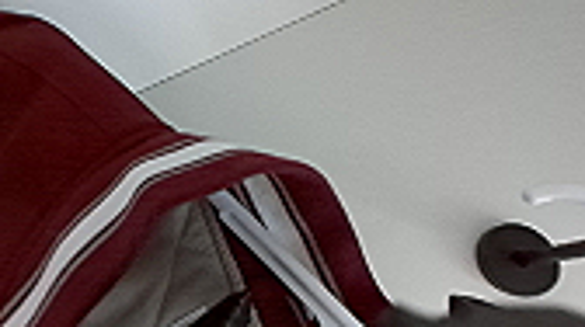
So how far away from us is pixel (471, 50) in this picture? Pixel (471, 50) appears at a camera distance of 9.6 inches.
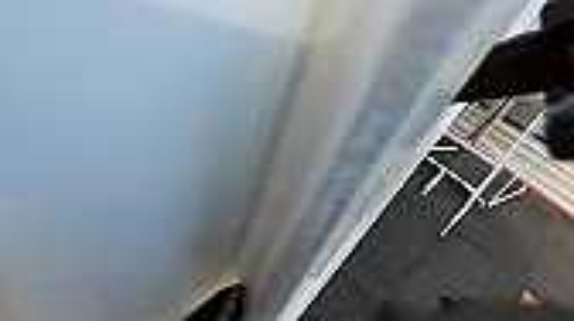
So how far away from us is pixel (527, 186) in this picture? Pixel (527, 186) appears at a camera distance of 83.7 inches.
